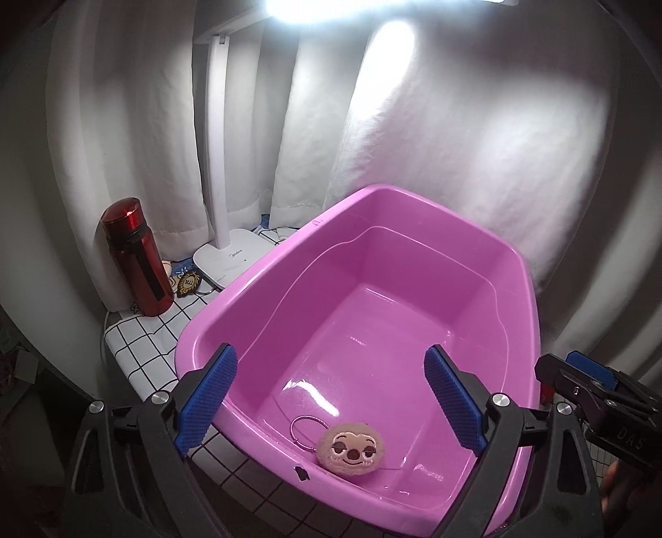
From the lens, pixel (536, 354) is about 16cm away.
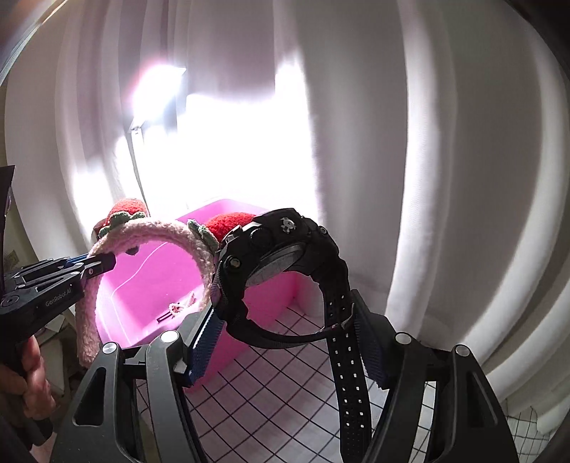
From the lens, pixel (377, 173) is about 27cm away.
